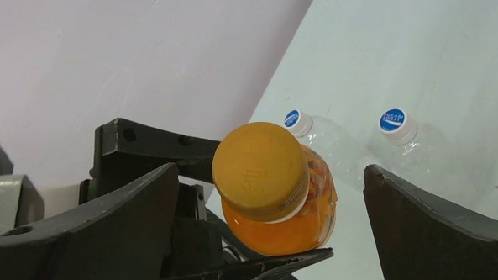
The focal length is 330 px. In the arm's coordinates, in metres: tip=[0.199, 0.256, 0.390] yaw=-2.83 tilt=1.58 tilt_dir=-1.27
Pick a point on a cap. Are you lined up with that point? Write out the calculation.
Cap: at (260, 165)
Spot straight below the gripper: (312, 198)
Gap right in the picture: about 0.009 m (measured in the arm's xy plane; from this camera angle, the point appears left of the landing spot)
Gap up in the picture: about -0.007 m (measured in the arm's xy plane; from this camera angle, the point appears above the landing spot)
Picture right, in the arm's axes = (cos(yaw), sin(yaw)) = (cos(-2.83), sin(-2.83)) = (-0.952, -0.307)
Picture up, in the arm's axes = (-sin(yaw), cos(yaw)) = (0.307, -0.952)
Move = gap right * picture right + gap up * picture up = 0.009 * (-0.952, -0.307) + (-0.007) * (0.307, -0.952) = (-0.011, 0.004) m
New position = tip + move = (0.199, 0.256) + (-0.011, 0.004) = (0.188, 0.260) m
Length of the move = sqrt((-0.011)^2 + 0.004^2) = 0.012 m
Lined up (within 0.02 m)? 0.012 < 0.02, so yes
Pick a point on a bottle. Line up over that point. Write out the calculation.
Bottle: at (273, 183)
Spot straight below the gripper: (312, 198)
Gap right in the picture: about 0.011 m (measured in the arm's xy plane; from this camera angle, the point appears left of the landing spot)
Gap up in the picture: about -0.015 m (measured in the arm's xy plane; from this camera angle, the point appears above the landing spot)
Picture right, in the arm's axes = (cos(yaw), sin(yaw)) = (cos(-2.83), sin(-2.83)) = (-0.952, -0.307)
Picture up, in the arm's axes = (-sin(yaw), cos(yaw)) = (0.307, -0.952)
Move = gap right * picture right + gap up * picture up = 0.011 * (-0.952, -0.307) + (-0.015) * (0.307, -0.952) = (-0.015, 0.011) m
New position = tip + move = (0.199, 0.256) + (-0.015, 0.011) = (0.184, 0.267) m
Length of the move = sqrt((-0.015)^2 + 0.011^2) = 0.019 m
Already lined up (within 0.02 m)? 0.019 < 0.02, so yes
